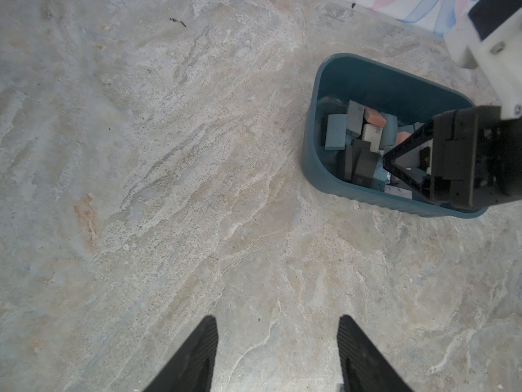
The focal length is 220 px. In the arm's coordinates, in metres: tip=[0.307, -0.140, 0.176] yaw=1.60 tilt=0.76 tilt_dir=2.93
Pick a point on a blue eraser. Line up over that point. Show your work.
Blue eraser: pixel (336, 120)
Spot straight below the gripper: (248, 285)
Gap right in the picture: about 0.108 m
Gap up in the picture: about 0.192 m
Picture right, in the arm's axes = (cos(yaw), sin(yaw)) = (cos(1.60), sin(1.60)) = (-0.029, 1.000)
Picture up, in the arm's axes = (-sin(yaw), cos(yaw)) = (-1.000, -0.029)
Move = gap right * picture right + gap up * picture up = 0.108 * (-0.029, 1.000) + 0.192 * (-1.000, -0.029) = (-0.195, 0.102) m
New position = tip + move = (0.307, -0.140) + (-0.195, 0.102) = (0.112, -0.038) m
Length of the move = sqrt((-0.195)^2 + 0.102^2) = 0.220 m
Lined up before moving (within 0.02 m)? 0.220 >= 0.02, so no
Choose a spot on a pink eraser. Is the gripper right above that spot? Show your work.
Pink eraser: pixel (373, 117)
Spot straight below the gripper: (248, 285)
Gap right in the picture: about 0.159 m
Gap up in the picture: about 0.198 m
Picture right, in the arm's axes = (cos(yaw), sin(yaw)) = (cos(1.60), sin(1.60)) = (-0.029, 1.000)
Picture up, in the arm's axes = (-sin(yaw), cos(yaw)) = (-1.000, -0.029)
Move = gap right * picture right + gap up * picture up = 0.159 * (-0.029, 1.000) + 0.198 * (-1.000, -0.029) = (-0.203, 0.153) m
New position = tip + move = (0.307, -0.140) + (-0.203, 0.153) = (0.104, 0.013) m
Length of the move = sqrt((-0.203)^2 + 0.153^2) = 0.254 m
Lined up (within 0.02 m)? 0.254 >= 0.02, so no
